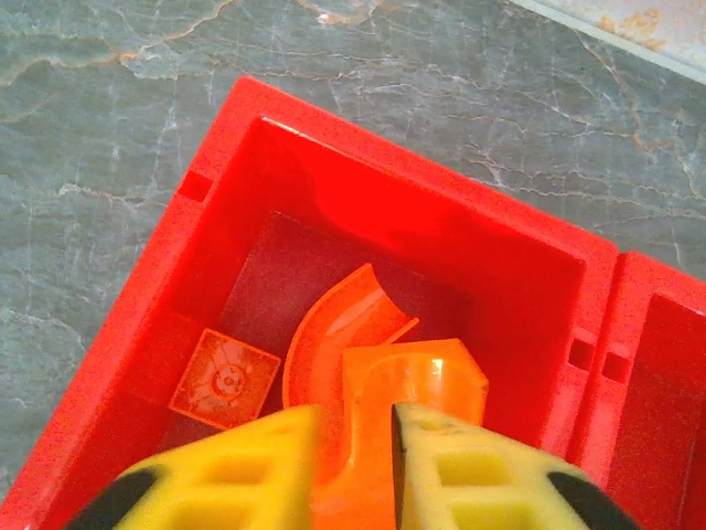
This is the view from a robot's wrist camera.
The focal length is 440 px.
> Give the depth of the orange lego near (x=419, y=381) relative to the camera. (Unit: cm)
about 12.4 centimeters
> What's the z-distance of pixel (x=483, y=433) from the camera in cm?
about 7.5 centimeters
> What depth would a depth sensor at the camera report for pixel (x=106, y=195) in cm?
about 18.4 centimeters
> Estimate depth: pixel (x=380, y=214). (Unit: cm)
about 14.4 centimeters
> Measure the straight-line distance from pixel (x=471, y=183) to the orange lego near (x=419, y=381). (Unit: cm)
about 5.8 centimeters
